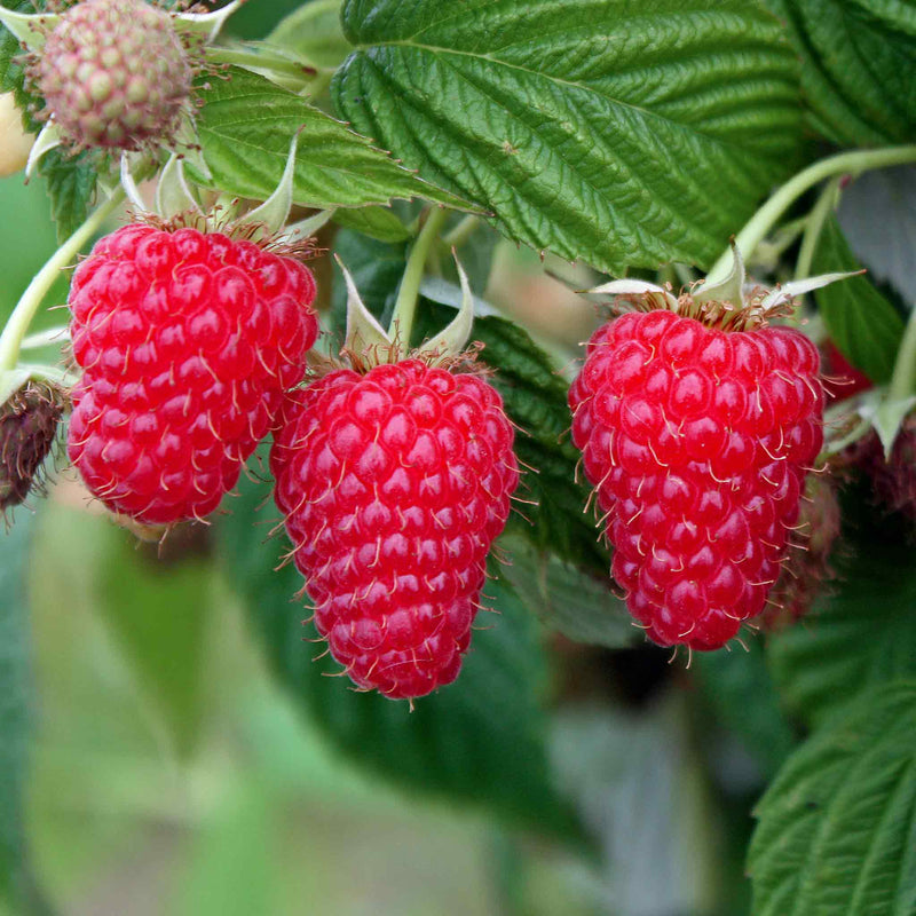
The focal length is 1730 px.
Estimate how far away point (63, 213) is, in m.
0.13
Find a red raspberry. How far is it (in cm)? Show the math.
Position in the image: (394, 513)
Endpoints: (394, 364), (396, 696)
Apparent span = √((396 - 394)² + (696 - 364)²) = 332 px
Real span ≈ 2.3 cm
Distance from the camera = focal length · real span / apparent span = 1730 · 2.3 / 332 = 12.0 cm
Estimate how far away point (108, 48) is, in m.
0.11
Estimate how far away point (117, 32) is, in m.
0.11
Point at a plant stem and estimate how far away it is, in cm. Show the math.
Position in the image: (415, 276)
Endpoints: (393, 338), (436, 206)
Apparent span = √((436 - 393)² + (338 - 206)²) = 139 px
Real span ≈ 1.0 cm
Distance from the camera = focal length · real span / apparent span = 1730 · 1.0 / 139 = 12.4 cm
